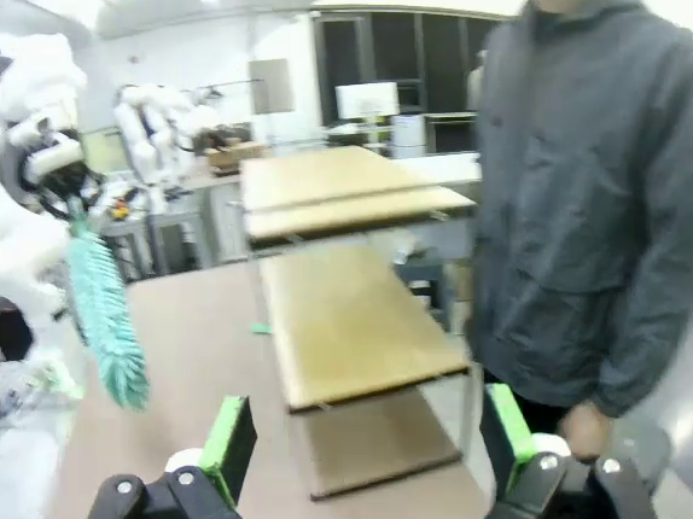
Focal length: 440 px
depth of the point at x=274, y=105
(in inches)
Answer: 261 in.
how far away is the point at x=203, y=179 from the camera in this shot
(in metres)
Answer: 2.42 m.
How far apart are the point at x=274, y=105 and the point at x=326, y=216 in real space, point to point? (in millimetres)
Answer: 6810 mm.
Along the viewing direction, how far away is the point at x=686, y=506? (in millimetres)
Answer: 1017 mm.
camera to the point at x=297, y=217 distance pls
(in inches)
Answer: 15 in.
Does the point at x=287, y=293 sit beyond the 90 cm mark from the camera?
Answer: No.
